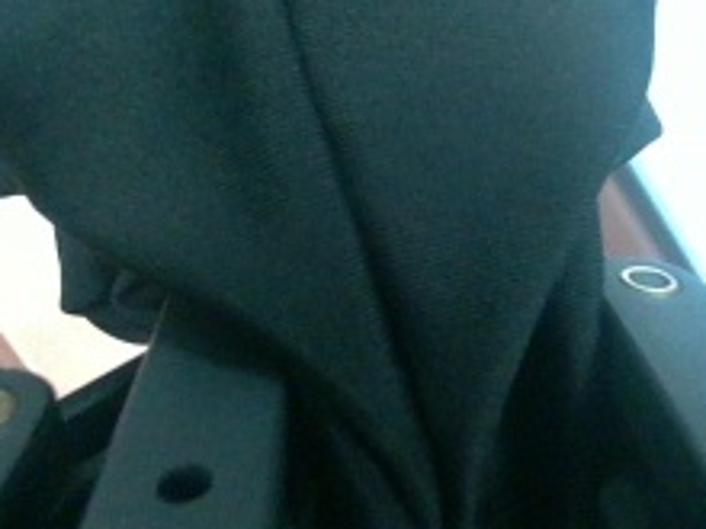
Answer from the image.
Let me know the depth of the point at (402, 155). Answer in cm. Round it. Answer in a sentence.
The point at (402, 155) sits about 7 cm away.
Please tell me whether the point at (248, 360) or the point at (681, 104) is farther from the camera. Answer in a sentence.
The point at (681, 104), it's more distant.
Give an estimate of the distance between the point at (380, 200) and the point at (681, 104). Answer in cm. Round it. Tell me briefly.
Estimated: 25 cm.
